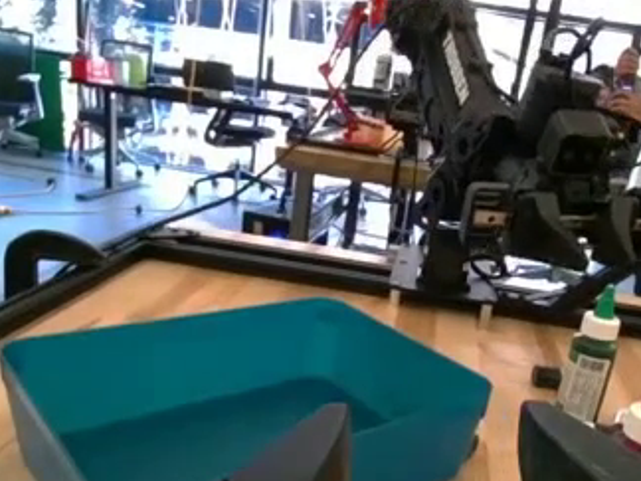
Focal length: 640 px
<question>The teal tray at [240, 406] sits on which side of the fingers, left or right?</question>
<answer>left</answer>
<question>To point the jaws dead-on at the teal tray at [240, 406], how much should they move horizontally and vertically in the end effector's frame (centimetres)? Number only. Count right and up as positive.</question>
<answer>[-11.4, -16.4]</answer>
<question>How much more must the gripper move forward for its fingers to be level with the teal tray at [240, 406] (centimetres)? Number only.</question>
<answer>32.6</answer>
